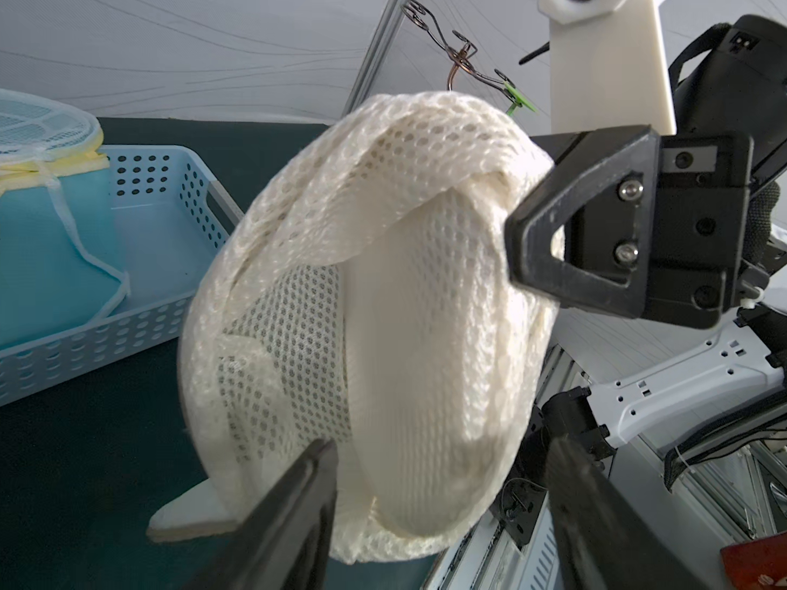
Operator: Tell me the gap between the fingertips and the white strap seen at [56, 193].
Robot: 18 inches
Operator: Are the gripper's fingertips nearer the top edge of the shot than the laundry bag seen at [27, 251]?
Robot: no
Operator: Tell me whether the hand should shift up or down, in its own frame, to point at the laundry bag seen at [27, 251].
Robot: down
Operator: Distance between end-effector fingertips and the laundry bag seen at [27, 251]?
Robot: 17 inches
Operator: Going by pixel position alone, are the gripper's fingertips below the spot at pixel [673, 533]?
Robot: no
